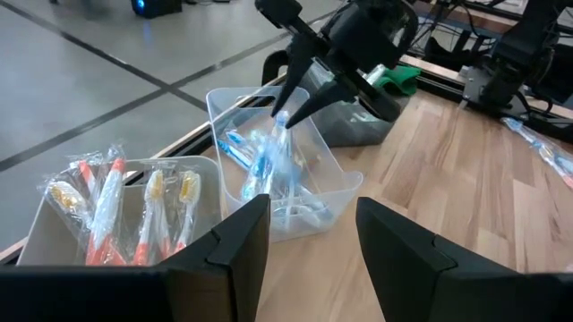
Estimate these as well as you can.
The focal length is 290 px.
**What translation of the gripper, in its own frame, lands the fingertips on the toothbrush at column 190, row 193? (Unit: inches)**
The hand-frame displacement from the fingertips to the toothbrush at column 190, row 193 is 3.9 inches to the left, 2.3 inches down and 5.4 inches forward.

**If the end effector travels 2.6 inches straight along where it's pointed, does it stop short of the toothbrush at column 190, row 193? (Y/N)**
Y

